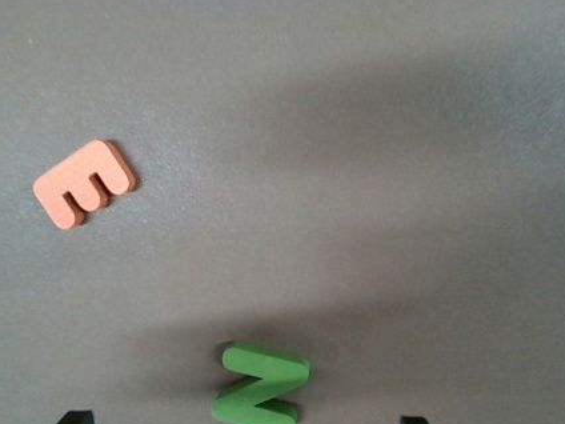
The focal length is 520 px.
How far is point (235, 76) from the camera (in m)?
0.18
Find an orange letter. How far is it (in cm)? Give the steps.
Location: (69, 190)
Edge pixels: (46, 209), (121, 159)
Span in pixels = √((121 - 46)² + (209 - 159)²) = 90 px
True span ≈ 3.3 cm
Depth = focal length · true span / span in pixels = 520 · 3.3 / 90 = 19.1 cm
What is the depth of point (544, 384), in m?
0.19
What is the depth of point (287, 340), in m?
0.19
